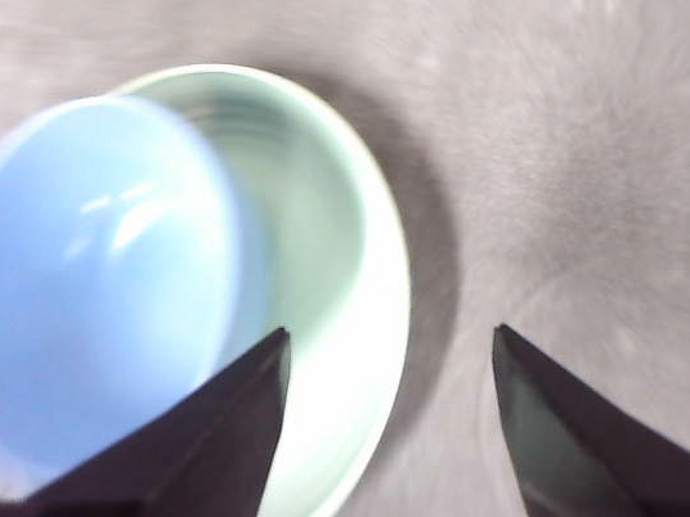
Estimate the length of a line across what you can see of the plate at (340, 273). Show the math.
Physical size ≈ 16.4 cm
Opposite edges: (226, 64), (365, 467)
Size in the image = √((365 − 226)² + (467 − 64)²) = 426 px
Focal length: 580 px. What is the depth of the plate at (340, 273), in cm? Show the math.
Depth = focal length × physical size / size in the image = 580 × 16.4 / 426 = 22.3 cm
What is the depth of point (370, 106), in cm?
24.2
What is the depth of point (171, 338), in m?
0.245
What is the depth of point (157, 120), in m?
0.201
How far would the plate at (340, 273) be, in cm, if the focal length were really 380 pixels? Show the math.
Depth = focal length × physical size / size in the image = 380 × 16.4 / 426 = 14.6 cm
